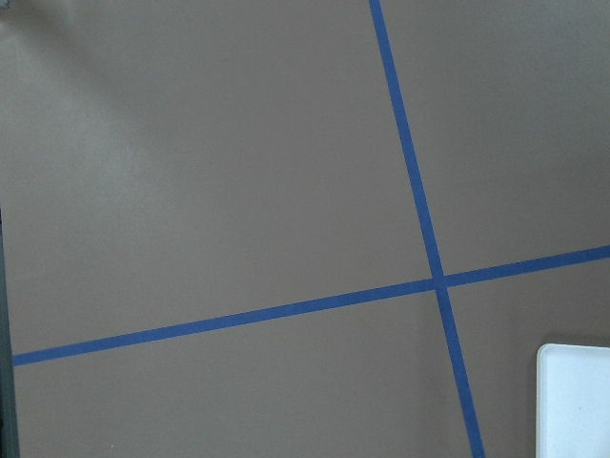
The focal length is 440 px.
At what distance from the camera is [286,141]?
0.412 meters

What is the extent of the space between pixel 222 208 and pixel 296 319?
0.400 ft

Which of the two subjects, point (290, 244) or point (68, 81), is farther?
point (68, 81)

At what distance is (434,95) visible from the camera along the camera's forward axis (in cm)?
40.3

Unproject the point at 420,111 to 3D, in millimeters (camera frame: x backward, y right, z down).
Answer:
(-402, 104, -109)

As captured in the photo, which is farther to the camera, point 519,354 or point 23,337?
point 23,337

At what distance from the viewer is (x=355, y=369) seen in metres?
0.375

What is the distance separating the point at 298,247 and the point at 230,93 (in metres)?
0.164

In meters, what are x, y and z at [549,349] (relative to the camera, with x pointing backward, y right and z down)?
(-0.356, 0.196, 0.095)

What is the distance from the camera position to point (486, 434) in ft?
1.169

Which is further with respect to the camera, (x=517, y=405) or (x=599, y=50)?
(x=599, y=50)

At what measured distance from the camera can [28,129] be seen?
44.5cm

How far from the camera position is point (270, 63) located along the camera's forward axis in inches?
16.76

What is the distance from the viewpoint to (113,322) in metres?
0.406

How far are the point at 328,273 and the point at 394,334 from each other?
76 millimetres

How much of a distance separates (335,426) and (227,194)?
0.736ft

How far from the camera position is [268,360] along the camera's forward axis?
385mm

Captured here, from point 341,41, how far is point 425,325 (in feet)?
0.893

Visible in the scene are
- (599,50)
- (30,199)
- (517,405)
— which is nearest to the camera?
(517,405)

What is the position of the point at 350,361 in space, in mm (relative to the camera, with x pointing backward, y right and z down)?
(-377, 38, 110)

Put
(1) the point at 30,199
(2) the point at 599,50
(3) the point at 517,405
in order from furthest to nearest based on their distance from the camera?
(1) the point at 30,199, (2) the point at 599,50, (3) the point at 517,405

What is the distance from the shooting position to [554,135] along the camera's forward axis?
0.385 metres

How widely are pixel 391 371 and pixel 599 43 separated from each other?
34.3 cm
